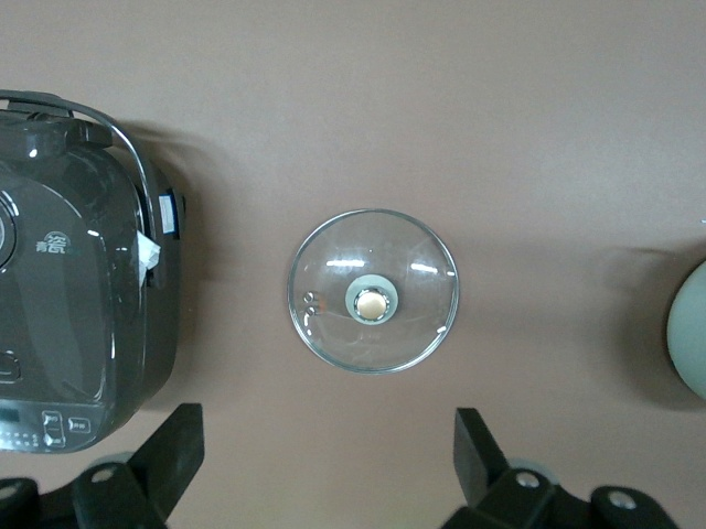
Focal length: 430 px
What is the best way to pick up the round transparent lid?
Gently, by its central knob

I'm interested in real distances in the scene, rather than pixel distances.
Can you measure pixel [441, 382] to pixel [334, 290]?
20.9 centimeters

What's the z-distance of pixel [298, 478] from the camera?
66.0 centimeters

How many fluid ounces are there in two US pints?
There are 32 US fluid ounces in two US pints.

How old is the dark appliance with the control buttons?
The photo can't tell us how old the appliance is.

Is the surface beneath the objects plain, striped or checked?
Plain

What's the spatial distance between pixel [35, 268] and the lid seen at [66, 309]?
4.8 centimeters

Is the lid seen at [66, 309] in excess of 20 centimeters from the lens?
Yes

